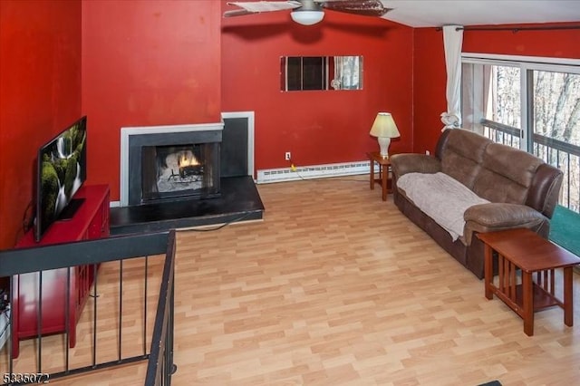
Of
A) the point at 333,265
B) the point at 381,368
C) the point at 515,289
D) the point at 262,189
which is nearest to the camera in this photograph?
the point at 381,368

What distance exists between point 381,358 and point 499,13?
353 centimetres

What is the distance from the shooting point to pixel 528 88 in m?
4.43

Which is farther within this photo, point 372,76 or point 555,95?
point 372,76

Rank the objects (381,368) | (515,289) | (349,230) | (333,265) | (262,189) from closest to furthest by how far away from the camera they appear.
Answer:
(381,368)
(515,289)
(333,265)
(349,230)
(262,189)

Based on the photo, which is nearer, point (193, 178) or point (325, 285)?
point (325, 285)

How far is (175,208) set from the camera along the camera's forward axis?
4.88m

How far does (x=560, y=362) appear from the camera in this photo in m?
2.60

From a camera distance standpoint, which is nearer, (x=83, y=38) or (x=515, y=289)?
(x=515, y=289)

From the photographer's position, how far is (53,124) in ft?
12.1

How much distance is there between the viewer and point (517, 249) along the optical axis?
3.04 metres

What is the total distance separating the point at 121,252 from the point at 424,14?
4785 mm

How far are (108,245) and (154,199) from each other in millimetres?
3103

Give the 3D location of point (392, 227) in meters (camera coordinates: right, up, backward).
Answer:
(1.12, -0.38, -4.70)

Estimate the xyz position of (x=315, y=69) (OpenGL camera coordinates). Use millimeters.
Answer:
(376, 1799, -6289)

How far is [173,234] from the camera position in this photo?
211cm

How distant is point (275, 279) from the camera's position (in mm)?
3652

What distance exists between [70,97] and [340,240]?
118 inches

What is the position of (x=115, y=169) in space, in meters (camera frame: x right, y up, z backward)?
(-1.97, 0.26, -4.89)

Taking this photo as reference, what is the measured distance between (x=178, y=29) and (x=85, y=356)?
348 cm

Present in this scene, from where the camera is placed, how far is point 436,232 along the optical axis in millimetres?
4215

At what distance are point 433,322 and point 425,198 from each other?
160 cm

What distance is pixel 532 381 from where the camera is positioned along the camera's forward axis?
96.5 inches
